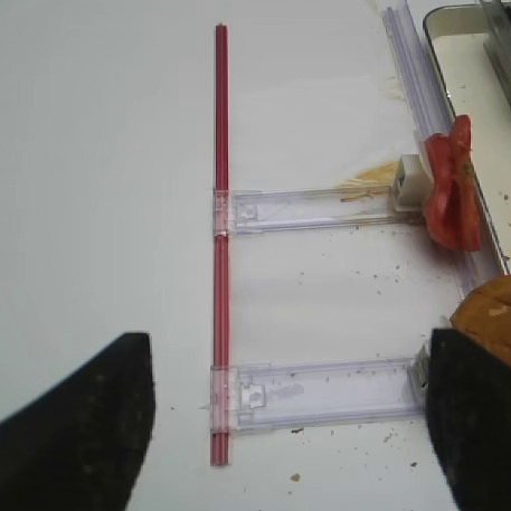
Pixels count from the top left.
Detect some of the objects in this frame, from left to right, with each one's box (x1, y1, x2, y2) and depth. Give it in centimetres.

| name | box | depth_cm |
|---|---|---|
| red rod | [210, 25, 230, 466] | 31.4 |
| clear plastic rail | [211, 359, 424, 433] | 33.1 |
| clear plastic rail | [215, 186, 422, 235] | 40.8 |
| clear plastic rail | [382, 0, 508, 295] | 46.0 |
| red tomato slice | [424, 116, 481, 250] | 35.2 |

